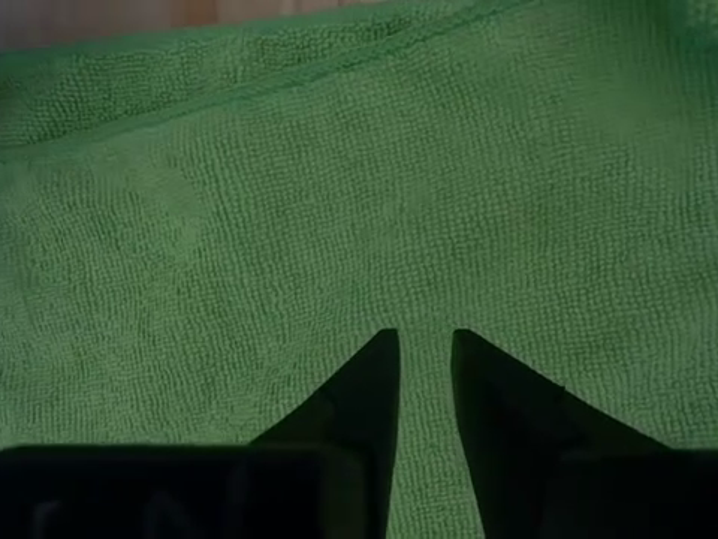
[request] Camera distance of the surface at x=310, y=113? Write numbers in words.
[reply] Six inches
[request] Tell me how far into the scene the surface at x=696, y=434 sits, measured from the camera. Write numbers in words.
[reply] Five inches
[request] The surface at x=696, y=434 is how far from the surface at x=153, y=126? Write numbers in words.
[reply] Seven inches
